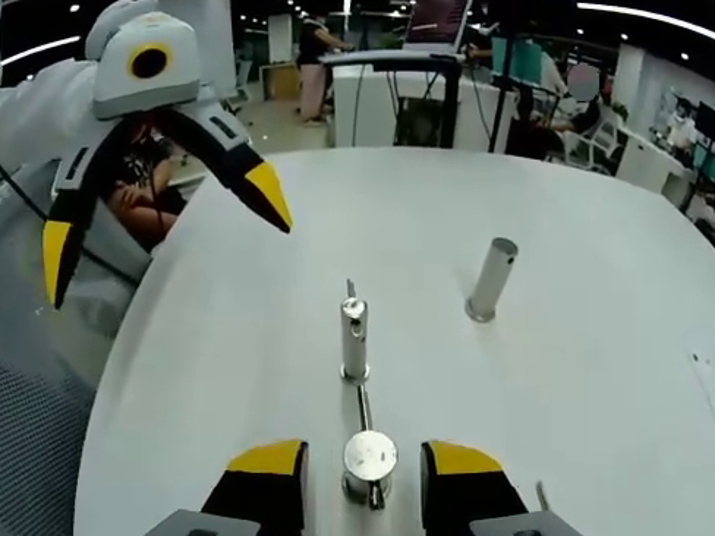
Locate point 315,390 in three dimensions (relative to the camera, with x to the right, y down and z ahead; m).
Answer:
(-0.026, 0.075, 0.180)

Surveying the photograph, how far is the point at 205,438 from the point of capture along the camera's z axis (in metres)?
0.150

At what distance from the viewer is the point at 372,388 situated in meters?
0.181

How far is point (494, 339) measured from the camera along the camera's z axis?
0.210 meters

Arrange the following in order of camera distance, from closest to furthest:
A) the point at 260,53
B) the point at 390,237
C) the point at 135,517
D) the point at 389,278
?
the point at 135,517 < the point at 389,278 < the point at 390,237 < the point at 260,53

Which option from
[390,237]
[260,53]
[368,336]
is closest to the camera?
[368,336]

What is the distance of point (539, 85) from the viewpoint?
4.204 feet

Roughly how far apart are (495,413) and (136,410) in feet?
0.788

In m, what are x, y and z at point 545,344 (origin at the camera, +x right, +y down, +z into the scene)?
(0.147, 0.055, 0.205)

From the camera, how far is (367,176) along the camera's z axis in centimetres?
41.6

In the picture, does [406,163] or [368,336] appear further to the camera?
[406,163]

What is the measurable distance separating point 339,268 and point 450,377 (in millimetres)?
131

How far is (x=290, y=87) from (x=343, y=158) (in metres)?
4.999

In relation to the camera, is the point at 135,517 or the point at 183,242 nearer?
the point at 135,517

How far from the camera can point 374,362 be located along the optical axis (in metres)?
0.197

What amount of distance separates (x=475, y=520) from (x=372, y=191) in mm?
363

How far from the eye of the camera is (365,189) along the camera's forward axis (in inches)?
15.20

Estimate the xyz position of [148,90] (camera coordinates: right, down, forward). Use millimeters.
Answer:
(-130, -121, 143)

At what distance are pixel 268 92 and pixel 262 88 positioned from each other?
188mm

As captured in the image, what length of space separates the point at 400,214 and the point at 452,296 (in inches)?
5.05

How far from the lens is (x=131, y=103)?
0.143 m

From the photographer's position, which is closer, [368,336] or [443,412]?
[443,412]

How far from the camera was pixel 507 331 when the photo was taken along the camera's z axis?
0.707ft
